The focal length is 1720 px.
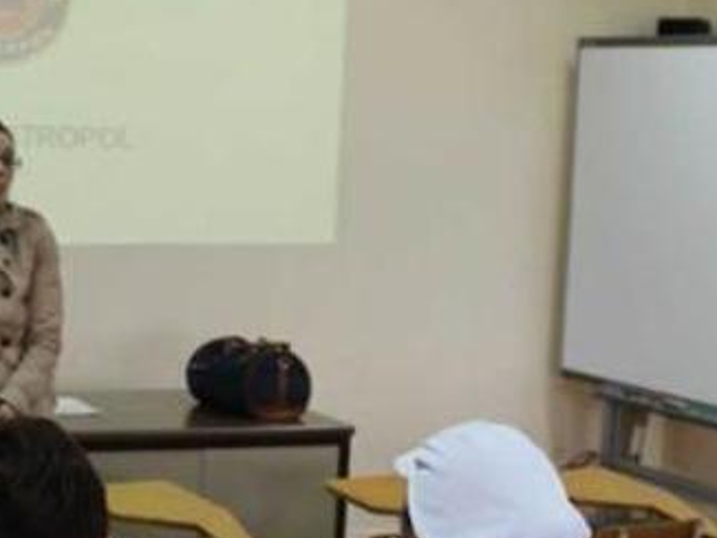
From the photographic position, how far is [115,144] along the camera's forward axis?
5.57m

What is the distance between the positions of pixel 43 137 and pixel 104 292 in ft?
1.82

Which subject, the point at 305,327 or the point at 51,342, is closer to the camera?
the point at 51,342

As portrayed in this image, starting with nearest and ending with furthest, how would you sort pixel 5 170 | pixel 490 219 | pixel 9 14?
1. pixel 5 170
2. pixel 9 14
3. pixel 490 219

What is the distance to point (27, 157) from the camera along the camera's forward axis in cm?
542

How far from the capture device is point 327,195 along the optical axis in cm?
598

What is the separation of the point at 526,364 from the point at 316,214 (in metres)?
1.06

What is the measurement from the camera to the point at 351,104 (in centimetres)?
600

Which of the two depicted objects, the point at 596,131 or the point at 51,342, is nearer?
the point at 51,342

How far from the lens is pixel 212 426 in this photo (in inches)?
191

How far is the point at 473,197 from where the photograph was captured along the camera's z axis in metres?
6.28

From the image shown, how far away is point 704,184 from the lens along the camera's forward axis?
578 centimetres

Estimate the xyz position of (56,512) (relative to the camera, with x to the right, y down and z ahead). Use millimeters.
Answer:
(-335, 270, 1892)

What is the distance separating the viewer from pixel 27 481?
1.89 m

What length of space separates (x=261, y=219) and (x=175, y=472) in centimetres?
131

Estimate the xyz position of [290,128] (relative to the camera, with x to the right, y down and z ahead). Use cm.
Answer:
(-23, -48, 588)

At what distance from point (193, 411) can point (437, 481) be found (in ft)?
9.55

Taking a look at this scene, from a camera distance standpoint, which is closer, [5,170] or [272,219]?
[5,170]

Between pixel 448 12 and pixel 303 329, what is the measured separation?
125 centimetres

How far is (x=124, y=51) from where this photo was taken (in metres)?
5.56

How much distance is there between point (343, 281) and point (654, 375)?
43.8 inches

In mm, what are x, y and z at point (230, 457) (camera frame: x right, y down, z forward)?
(-361, 530, 4841)

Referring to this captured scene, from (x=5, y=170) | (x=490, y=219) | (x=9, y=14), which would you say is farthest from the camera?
(x=490, y=219)
